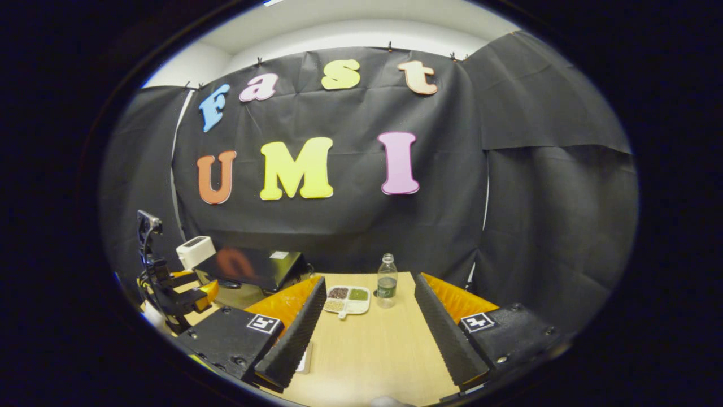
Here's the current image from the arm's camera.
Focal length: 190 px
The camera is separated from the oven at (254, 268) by 436 millimetres.
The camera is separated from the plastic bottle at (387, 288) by 509 millimetres.
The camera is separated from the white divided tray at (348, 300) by 537 millimetres.
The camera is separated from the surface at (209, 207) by 744 millimetres.
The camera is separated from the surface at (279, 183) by 761 millimetres.
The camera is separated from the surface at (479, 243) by 810 millimetres.
